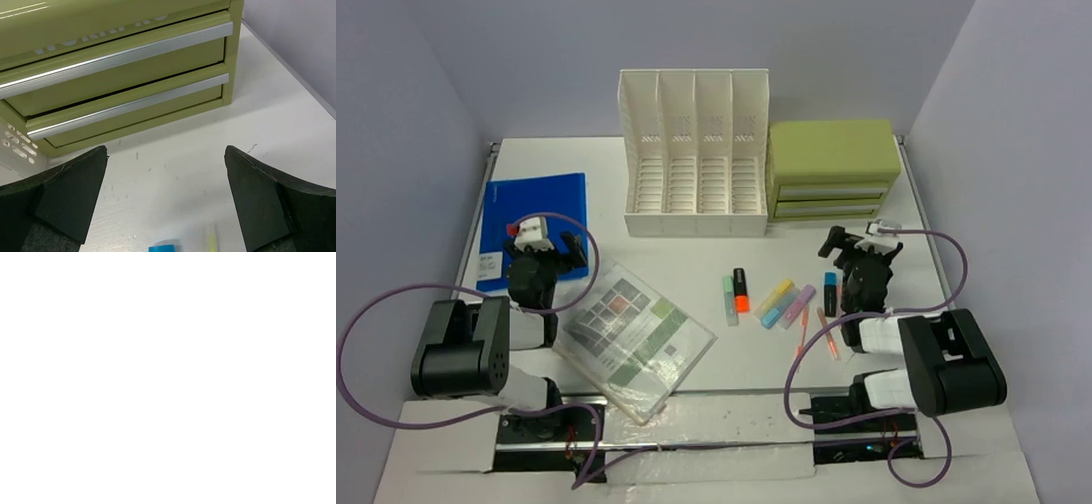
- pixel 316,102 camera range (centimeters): 28.8
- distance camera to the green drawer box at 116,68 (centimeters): 21.5
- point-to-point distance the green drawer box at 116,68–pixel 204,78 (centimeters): 9.9
